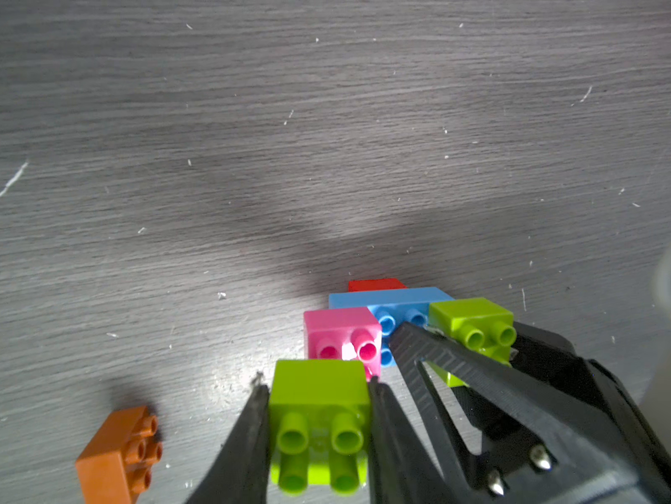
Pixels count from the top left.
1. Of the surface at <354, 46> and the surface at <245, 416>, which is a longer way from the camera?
The surface at <354, 46>.
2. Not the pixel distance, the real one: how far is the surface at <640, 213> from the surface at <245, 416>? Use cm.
About 30.1 cm.
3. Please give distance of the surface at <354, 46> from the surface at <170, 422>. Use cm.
About 22.9 cm.
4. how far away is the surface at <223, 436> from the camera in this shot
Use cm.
About 17.1 cm.
